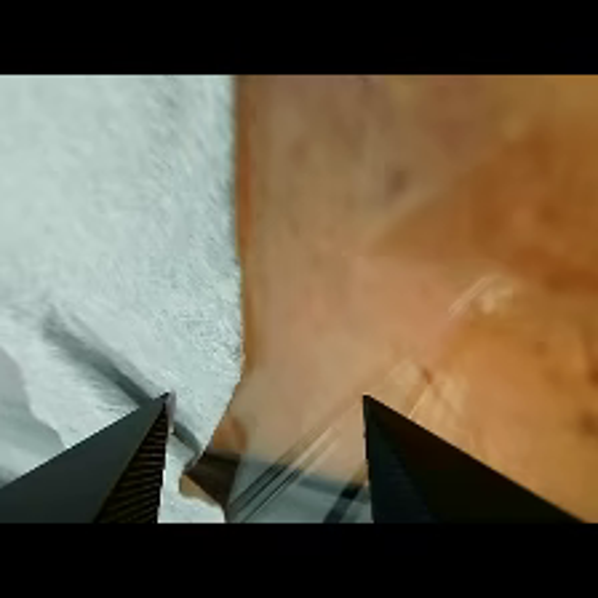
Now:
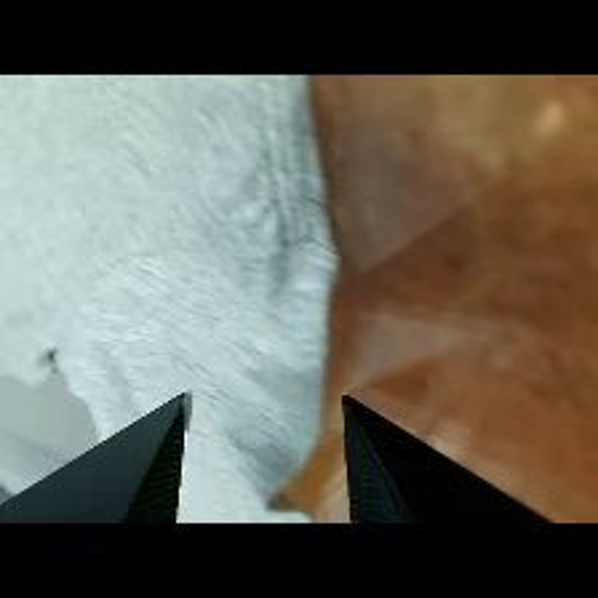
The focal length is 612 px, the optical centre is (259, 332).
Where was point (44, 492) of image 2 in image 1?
on the gripper
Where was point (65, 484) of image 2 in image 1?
on the gripper
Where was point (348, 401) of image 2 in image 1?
on the gripper
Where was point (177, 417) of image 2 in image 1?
on the gripper
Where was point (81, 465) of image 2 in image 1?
on the gripper
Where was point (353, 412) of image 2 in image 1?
on the gripper
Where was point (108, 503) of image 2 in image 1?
on the gripper
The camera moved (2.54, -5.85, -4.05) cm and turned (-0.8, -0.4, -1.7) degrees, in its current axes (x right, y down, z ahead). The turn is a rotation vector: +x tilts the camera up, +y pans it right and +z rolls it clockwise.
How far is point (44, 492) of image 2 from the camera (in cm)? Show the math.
Same point in image 1: it moves with the camera, so can't triangulate
Estimated depth ≈ 12.8 cm
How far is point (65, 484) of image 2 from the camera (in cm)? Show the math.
Same point in image 1: it moves with the camera, so can't triangulate
Estimated depth ≈ 13.1 cm
